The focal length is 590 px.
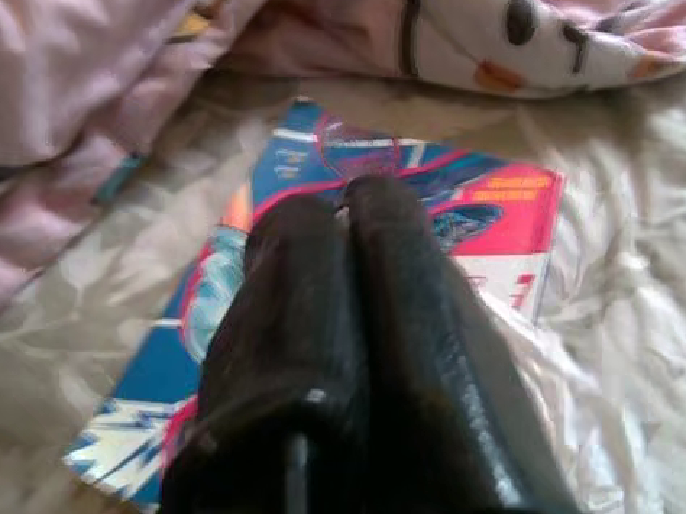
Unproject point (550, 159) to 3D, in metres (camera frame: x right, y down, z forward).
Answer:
(0.112, -0.053, 0.317)

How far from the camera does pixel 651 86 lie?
346 millimetres

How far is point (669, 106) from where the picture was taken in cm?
33.8

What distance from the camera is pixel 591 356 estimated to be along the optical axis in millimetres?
255

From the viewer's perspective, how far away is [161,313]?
0.835 ft

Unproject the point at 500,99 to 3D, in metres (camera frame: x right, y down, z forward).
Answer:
(0.092, -0.093, 0.340)

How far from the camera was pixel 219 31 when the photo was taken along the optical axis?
28.7cm

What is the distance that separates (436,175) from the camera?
29.9 cm

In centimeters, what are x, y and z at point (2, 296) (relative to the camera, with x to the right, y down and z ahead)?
(-15.9, 1.8, 26.4)

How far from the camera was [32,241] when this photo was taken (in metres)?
0.27

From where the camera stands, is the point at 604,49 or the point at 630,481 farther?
the point at 604,49

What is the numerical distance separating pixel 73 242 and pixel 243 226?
0.284 ft

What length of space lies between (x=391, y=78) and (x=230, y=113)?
10.0 centimetres

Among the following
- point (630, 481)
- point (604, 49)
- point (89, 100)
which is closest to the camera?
point (630, 481)

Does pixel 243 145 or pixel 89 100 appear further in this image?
pixel 243 145

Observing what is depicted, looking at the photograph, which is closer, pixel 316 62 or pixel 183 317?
pixel 183 317

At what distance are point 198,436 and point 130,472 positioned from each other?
6.76 inches

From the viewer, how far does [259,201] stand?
288 millimetres

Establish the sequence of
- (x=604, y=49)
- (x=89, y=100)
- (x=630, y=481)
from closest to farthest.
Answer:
(x=630, y=481), (x=89, y=100), (x=604, y=49)

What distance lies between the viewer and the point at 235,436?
0.216 feet

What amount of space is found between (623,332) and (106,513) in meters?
0.23

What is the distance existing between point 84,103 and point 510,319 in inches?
8.43

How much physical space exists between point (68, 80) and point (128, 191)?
68 mm
